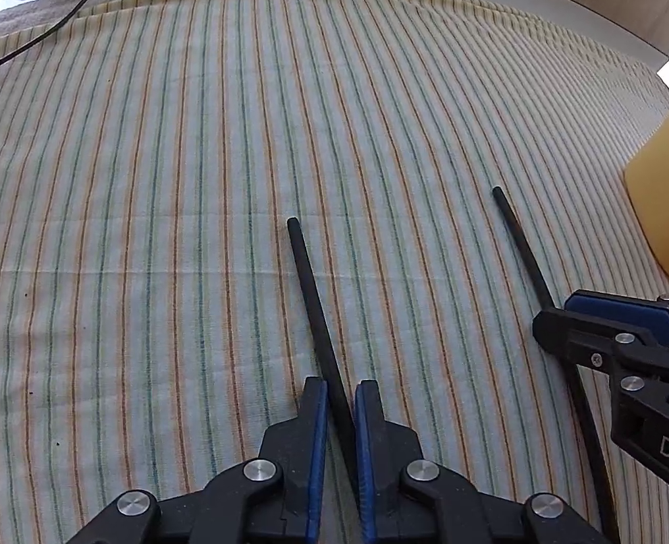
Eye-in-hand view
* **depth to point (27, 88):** 154 mm
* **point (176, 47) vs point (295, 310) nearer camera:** point (295, 310)
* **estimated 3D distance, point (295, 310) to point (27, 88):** 189 mm
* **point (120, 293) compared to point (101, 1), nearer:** point (120, 293)
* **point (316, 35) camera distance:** 205 mm
